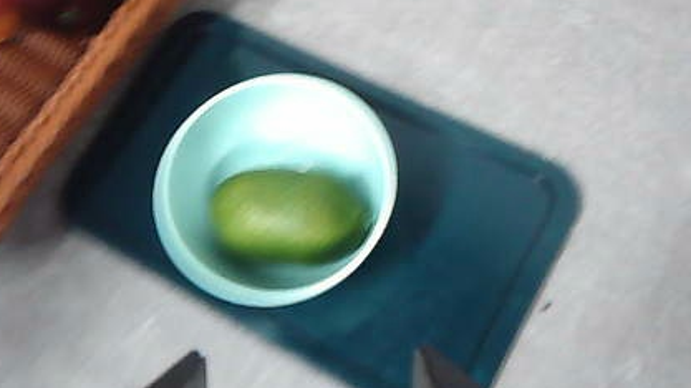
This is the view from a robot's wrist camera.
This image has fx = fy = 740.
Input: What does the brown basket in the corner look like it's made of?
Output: It seems to be made of a woven material like wicker.
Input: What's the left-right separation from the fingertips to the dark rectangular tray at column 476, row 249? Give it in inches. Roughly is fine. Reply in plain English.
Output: 4 inches right.
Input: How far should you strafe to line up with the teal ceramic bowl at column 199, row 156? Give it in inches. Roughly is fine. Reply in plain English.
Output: It's 2 inches left.
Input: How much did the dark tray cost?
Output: Can't tell from the photo.
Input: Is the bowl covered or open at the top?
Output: The bowl is open at the top.
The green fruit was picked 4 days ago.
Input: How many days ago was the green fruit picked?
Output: 4 days ago.
